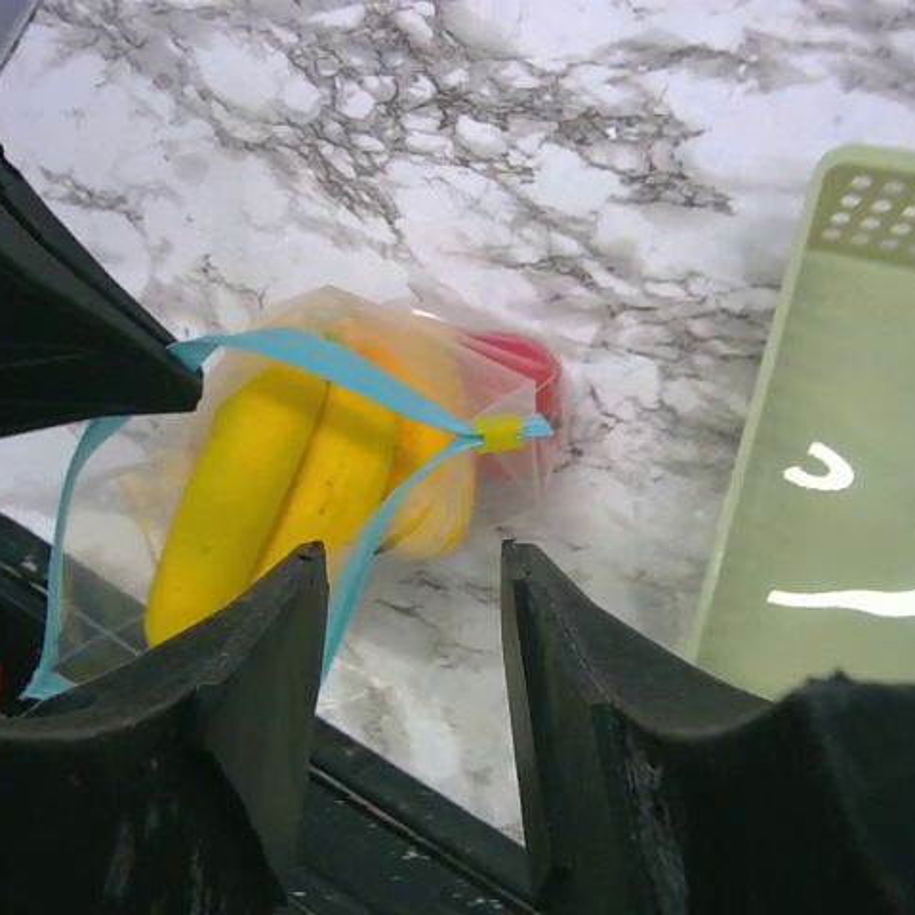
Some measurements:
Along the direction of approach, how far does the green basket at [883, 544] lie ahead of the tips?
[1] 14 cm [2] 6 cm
[1] 14 cm
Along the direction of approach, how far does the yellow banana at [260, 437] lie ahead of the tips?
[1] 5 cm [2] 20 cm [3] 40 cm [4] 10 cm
[4] 10 cm
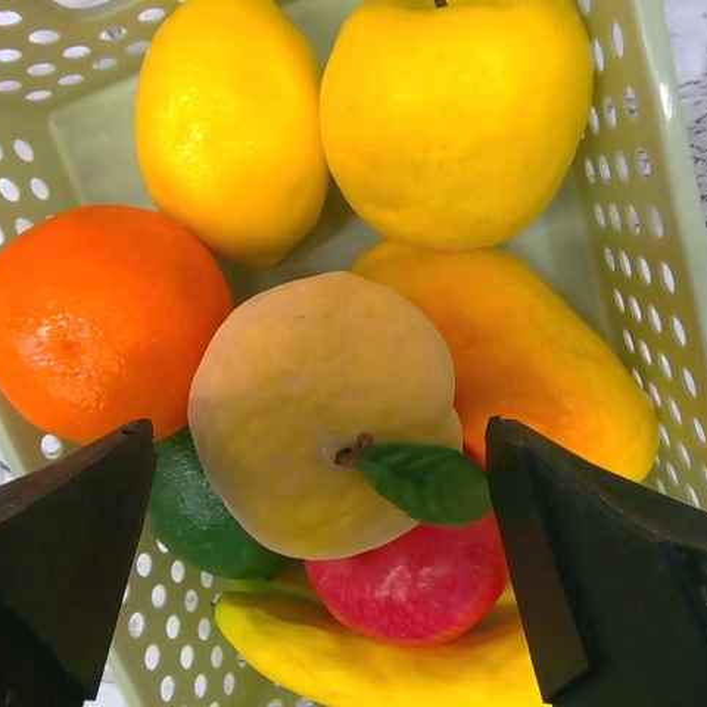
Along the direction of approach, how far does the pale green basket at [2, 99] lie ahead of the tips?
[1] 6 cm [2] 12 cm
[2] 12 cm
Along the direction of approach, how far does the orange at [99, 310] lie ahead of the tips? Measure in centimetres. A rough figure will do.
3 cm
